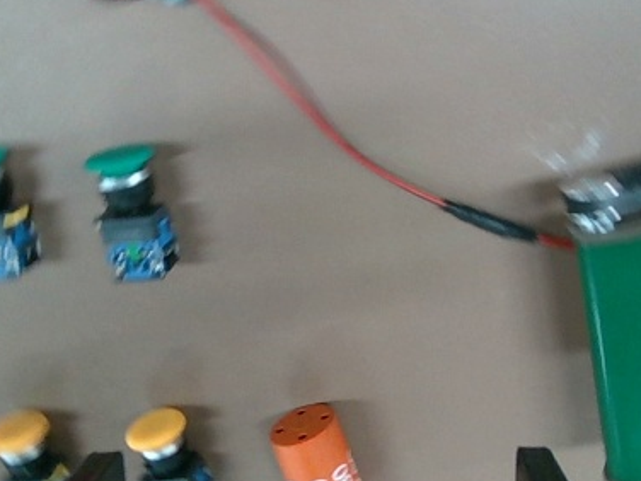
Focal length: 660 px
To push the green-capped button @ x=116, y=162 toward the orange cylinder @ x=311, y=444, should I put my hand on the right or left side of the green-capped button @ x=116, y=162, as seen from the camera? Return JSON.
=> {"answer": "left"}
If the yellow-capped button @ x=159, y=428 and the orange cylinder @ x=311, y=444 traded places, would the orange cylinder @ x=311, y=444 then be on the left or right of the yellow-capped button @ x=159, y=428 in the photo? Return JSON.
=> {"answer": "left"}
If the robot's leftward approach in the camera view was meant to end in line with the yellow-capped button @ x=159, y=428, which error did it make, overshot or stopped short? Return JSON.
=> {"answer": "stopped short"}
Suppose the green-capped button @ x=116, y=162 was the goal and the gripper had been traveling to the left as the camera sees it. Has it stopped short or overshot? Return JSON.
=> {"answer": "stopped short"}
